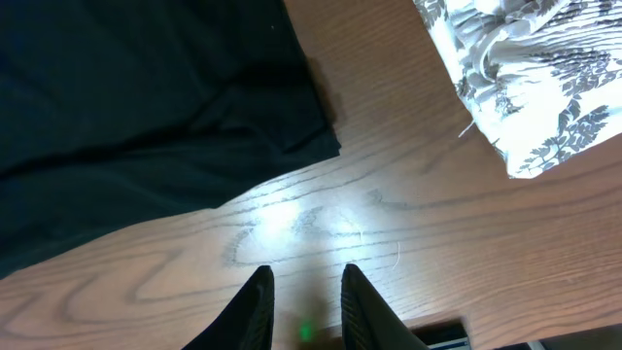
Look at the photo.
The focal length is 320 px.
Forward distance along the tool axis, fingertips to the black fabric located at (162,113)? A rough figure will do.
Still 20 centimeters.
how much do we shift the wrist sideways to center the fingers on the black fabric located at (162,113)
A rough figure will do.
I'd say 13 centimeters left.
